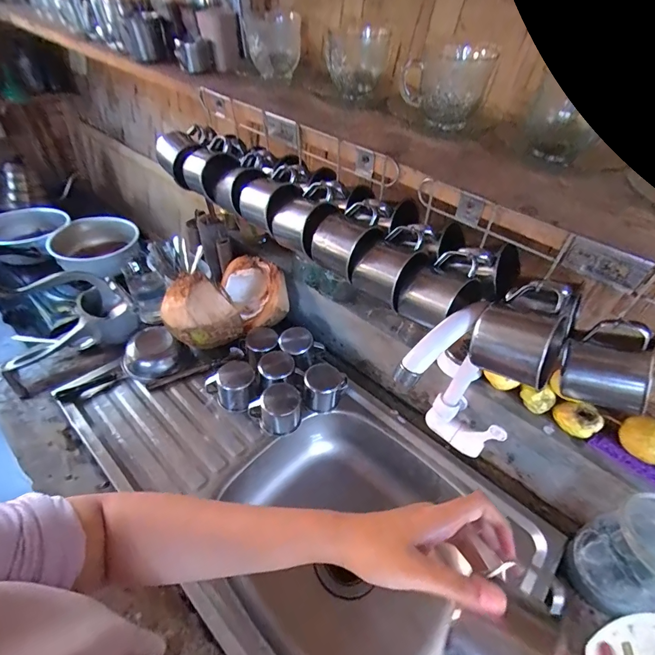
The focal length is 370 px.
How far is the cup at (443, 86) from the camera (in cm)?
42.8
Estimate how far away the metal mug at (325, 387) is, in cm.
66.5
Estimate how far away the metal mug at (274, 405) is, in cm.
62.4
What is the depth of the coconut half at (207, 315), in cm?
67.3
